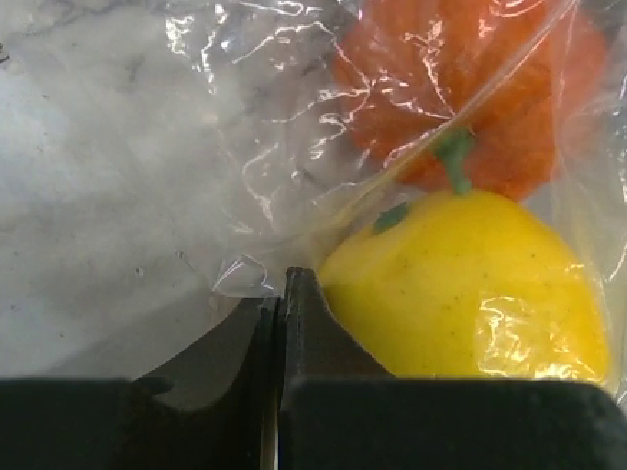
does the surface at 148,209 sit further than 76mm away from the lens Yes
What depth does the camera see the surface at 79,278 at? Approx. 136mm
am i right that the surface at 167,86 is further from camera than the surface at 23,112 Yes
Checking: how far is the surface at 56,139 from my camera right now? Approx. 133mm
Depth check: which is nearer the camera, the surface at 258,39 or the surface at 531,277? The surface at 531,277
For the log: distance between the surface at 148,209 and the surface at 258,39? Approx. 66mm
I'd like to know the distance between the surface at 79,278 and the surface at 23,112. Approx. 41mm
